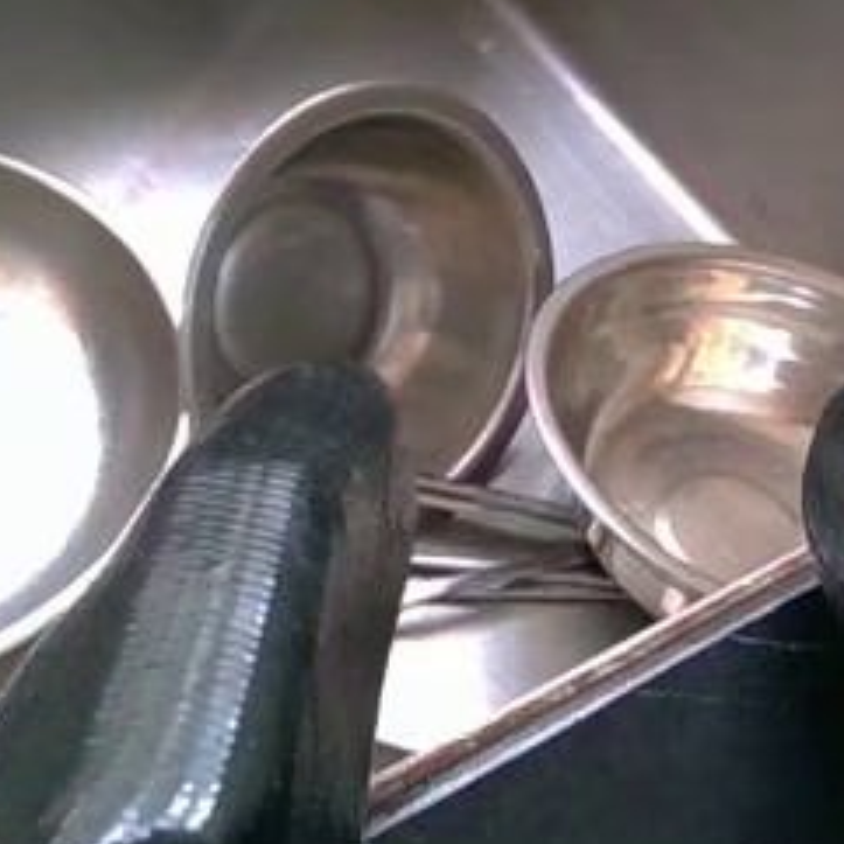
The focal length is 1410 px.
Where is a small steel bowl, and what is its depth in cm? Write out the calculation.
Pixel: (379, 229)
Edge pixels: (204, 228), (534, 308)
Size in pixels = sqrt((534 - 204)^2 + (308 - 228)^2) = 340 px
True size: about 10.0 cm
Distance from the camera = focal length * true size / size in pixels = 1410 * 10.0 / 340 = 41.5 cm
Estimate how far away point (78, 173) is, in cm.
45.4
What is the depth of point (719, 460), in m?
0.419
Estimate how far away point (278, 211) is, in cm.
40.5
